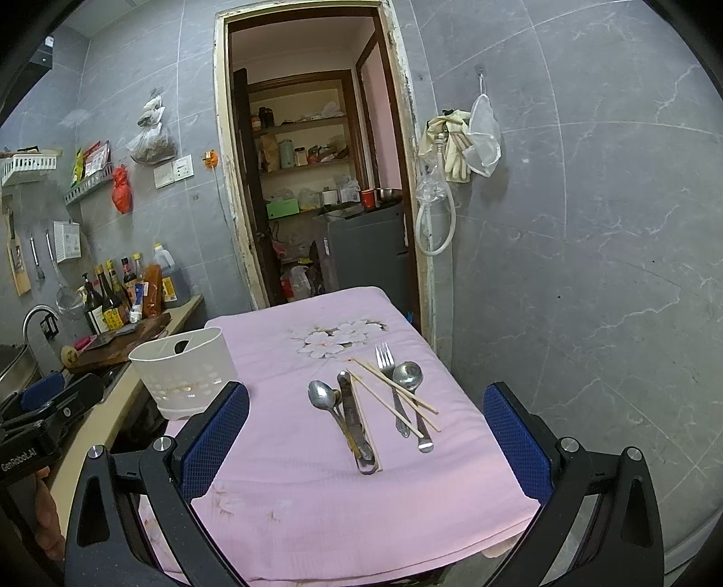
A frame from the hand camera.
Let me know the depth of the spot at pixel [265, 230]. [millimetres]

approximately 1747 millimetres

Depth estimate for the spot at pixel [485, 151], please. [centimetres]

approximately 65.9 centimetres

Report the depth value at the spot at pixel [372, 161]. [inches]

approximately 77.8 inches

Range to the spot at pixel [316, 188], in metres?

approximately 2.194 metres

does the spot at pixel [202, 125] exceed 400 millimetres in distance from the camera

yes

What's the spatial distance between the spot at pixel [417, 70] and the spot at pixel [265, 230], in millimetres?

approximately 1357 millimetres

